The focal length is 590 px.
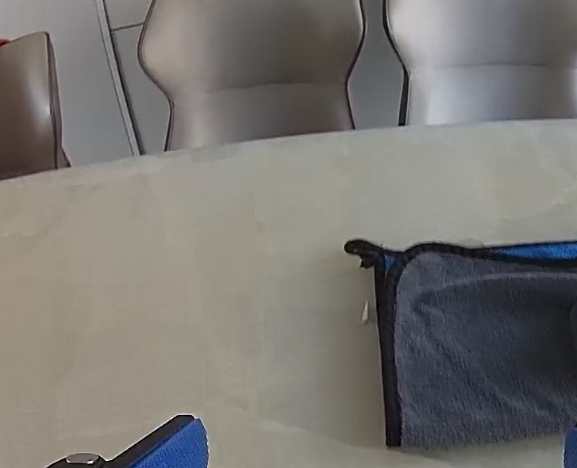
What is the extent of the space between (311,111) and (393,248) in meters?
0.599

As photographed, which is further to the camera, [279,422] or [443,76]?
[443,76]

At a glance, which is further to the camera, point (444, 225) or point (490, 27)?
point (490, 27)

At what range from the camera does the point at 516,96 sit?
3.797 feet

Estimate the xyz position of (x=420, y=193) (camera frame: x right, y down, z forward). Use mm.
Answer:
(158, -50, 697)

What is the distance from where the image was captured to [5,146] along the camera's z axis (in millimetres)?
982

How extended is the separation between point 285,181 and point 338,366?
31.0 cm

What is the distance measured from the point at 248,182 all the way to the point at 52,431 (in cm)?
41.0

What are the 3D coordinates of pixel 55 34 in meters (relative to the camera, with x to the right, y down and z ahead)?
(-0.560, -0.468, 1.252)

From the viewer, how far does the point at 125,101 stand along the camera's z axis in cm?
137.3

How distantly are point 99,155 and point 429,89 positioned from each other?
0.830m

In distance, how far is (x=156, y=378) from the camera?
0.553 meters

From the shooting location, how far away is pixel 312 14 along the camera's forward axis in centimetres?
108.0

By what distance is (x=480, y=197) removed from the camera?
0.674m

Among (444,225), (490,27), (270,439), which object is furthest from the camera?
(490,27)

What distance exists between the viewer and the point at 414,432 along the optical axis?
1.453ft

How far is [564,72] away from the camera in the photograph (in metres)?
1.118

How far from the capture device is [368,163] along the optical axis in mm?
764

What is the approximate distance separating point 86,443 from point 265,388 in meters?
0.179

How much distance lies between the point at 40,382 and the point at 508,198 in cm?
56.9

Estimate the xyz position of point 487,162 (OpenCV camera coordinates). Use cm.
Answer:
(25.3, -9.5, 72.2)

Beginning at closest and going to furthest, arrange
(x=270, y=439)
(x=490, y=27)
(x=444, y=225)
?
(x=270, y=439) < (x=444, y=225) < (x=490, y=27)

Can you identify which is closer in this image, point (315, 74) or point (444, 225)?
point (444, 225)
